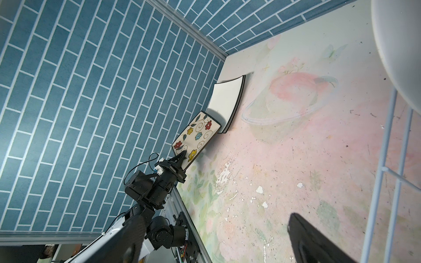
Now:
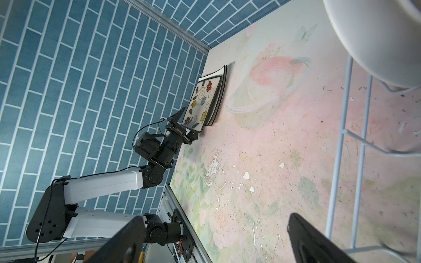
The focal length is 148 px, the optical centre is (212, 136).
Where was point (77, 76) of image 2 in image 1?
[98, 73]
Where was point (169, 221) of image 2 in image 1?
[174, 223]
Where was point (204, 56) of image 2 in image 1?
[221, 62]
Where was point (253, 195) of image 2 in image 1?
[266, 211]
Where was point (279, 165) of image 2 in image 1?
[297, 184]
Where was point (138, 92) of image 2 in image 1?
[154, 93]
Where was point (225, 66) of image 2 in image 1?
[243, 76]
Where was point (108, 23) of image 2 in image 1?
[132, 24]
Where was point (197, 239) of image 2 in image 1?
[202, 247]
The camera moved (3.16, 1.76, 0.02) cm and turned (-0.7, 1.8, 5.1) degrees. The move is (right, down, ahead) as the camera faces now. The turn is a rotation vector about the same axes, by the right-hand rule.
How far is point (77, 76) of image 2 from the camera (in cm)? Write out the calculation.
Same point in image 1: (98, 73)
Lens distortion: small, but non-square pixels can throw off triangulation
Depth by eye ≈ 58.0 cm
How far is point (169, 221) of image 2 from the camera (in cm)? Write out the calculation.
Same point in image 1: (174, 223)
Lens distortion: small, but non-square pixels can throw off triangulation
Depth by eye ≈ 67.5 cm
